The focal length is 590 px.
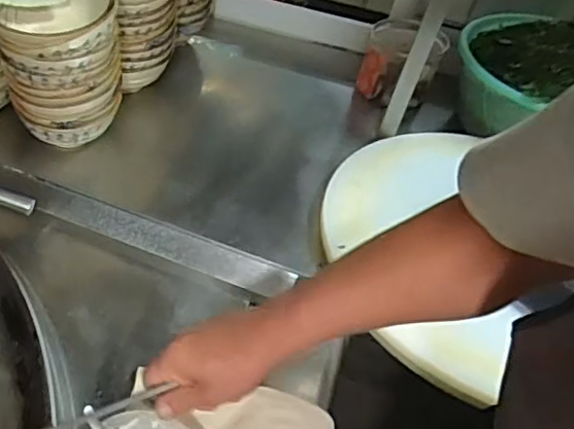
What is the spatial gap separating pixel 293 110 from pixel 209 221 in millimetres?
355

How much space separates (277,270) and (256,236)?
5.9cm

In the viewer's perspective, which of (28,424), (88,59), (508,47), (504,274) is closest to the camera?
(504,274)

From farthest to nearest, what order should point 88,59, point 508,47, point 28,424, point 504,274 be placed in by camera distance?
point 508,47
point 88,59
point 28,424
point 504,274

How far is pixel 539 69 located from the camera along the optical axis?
98.8 centimetres

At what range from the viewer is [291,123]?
42.76 inches

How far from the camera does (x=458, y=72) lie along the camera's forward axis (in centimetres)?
116.4

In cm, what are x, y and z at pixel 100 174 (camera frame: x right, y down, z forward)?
(-29.7, -6.3, 90.1)

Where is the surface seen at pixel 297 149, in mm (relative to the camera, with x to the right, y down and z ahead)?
(11, -110, 1012)

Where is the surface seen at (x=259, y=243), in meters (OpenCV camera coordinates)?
(-0.043, 0.039, 0.832)

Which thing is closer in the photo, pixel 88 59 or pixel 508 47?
pixel 88 59

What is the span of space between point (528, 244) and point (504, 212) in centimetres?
3.0

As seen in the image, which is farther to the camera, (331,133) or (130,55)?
(331,133)

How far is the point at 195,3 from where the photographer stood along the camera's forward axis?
1020 millimetres

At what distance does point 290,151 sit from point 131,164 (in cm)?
26.6

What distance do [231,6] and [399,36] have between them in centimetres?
36.2

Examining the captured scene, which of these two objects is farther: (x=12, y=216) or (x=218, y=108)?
(x=218, y=108)

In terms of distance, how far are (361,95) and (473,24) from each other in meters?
0.21

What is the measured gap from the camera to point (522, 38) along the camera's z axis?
1052mm

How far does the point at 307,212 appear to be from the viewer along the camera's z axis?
88.6 centimetres

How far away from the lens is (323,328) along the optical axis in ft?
1.68

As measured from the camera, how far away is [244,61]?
116.0 centimetres

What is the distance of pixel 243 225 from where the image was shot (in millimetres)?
847
